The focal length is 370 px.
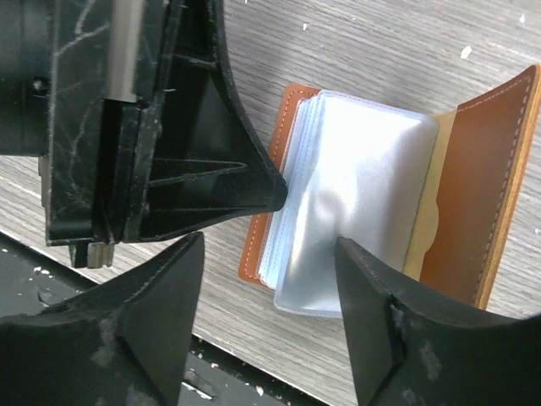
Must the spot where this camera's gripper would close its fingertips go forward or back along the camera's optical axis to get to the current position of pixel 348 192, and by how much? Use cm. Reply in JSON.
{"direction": "forward", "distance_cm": 2.3}

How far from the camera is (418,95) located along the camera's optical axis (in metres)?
0.180

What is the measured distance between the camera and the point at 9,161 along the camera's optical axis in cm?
21.2

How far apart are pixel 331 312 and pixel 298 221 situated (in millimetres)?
50

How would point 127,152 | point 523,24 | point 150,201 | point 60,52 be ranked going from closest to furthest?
point 60,52
point 127,152
point 150,201
point 523,24

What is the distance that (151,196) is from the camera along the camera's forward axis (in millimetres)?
130

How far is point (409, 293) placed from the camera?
0.284ft

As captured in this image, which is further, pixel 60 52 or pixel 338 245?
pixel 338 245

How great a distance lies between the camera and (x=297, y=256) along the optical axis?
0.174 m

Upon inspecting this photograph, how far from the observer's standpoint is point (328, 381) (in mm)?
188

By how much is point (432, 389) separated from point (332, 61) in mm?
162

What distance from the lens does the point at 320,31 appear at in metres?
0.187

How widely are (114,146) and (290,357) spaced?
5.59 inches

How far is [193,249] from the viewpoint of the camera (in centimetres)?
13.2

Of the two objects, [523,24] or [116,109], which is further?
[523,24]

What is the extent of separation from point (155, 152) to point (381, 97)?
11.8 centimetres

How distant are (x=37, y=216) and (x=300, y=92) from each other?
0.164 meters

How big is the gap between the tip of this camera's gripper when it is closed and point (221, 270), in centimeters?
5.5

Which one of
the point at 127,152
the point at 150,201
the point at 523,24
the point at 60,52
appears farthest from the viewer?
the point at 523,24

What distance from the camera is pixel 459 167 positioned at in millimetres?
144

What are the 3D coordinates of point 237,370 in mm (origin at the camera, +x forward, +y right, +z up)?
(196, -18, -90)

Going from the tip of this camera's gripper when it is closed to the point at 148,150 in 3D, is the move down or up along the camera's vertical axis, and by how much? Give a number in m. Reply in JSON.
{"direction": "up", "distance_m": 0.032}

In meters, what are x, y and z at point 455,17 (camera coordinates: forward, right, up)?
(0.178, 0.091, 0.091)

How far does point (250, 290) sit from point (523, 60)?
0.176 meters

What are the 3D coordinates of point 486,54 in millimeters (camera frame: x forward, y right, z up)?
(176, 105, 72)

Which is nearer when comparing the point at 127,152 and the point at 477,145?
the point at 127,152

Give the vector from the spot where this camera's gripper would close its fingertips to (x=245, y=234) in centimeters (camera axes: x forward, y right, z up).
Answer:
(4.4, -1.1, 0.1)
